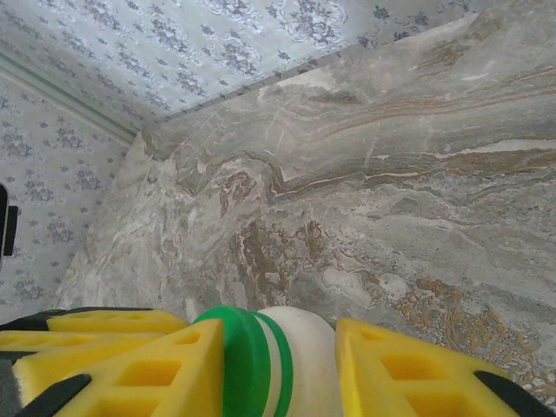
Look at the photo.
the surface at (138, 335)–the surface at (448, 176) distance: 17 centimeters.
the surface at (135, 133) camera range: 72 centimeters.
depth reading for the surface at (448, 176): 19 centimeters.
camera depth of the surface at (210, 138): 43 centimeters.
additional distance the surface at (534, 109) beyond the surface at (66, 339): 7 centimeters.
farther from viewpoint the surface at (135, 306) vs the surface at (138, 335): The surface at (135, 306).
